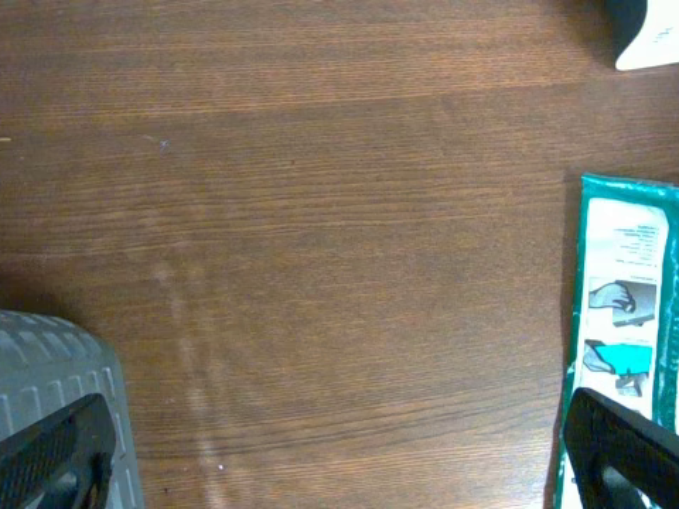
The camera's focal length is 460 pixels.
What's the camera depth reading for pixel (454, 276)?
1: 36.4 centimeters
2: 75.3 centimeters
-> 1
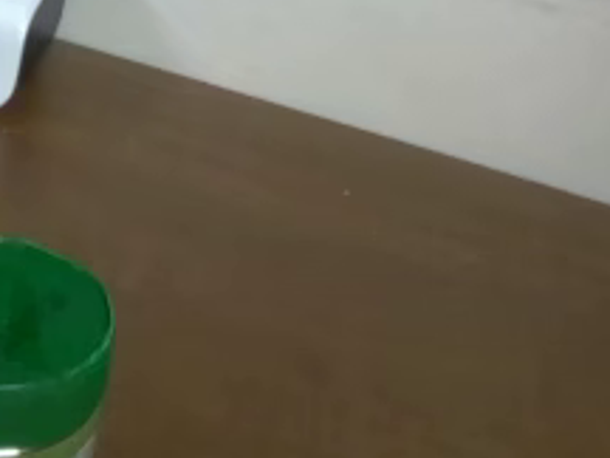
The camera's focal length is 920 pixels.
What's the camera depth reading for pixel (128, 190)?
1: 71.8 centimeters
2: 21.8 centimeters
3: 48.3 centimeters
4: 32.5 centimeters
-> 3
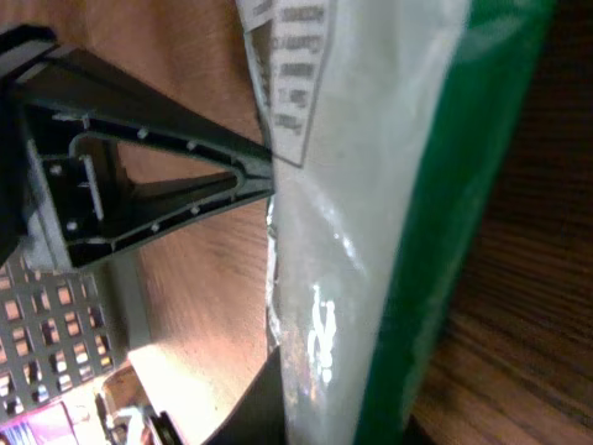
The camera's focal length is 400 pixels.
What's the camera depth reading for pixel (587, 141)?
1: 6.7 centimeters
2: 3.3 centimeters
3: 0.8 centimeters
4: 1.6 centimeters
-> 1
